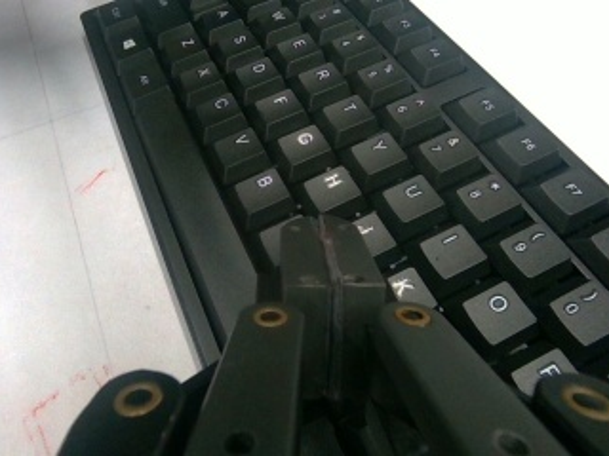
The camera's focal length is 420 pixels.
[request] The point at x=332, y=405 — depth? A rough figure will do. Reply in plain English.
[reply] Around 81mm.
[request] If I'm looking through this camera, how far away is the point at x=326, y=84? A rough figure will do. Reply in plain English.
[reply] Around 145mm.
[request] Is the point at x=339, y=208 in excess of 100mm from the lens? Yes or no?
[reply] yes
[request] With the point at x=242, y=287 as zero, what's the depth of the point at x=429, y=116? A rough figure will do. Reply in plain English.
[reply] Around 23mm, I think.
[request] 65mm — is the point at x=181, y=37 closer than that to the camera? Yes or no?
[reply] no
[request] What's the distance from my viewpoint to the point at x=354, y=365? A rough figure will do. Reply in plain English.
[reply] Roughly 77mm from the viewpoint.
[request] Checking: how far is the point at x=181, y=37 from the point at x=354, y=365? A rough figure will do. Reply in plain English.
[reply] Estimated: 145mm.
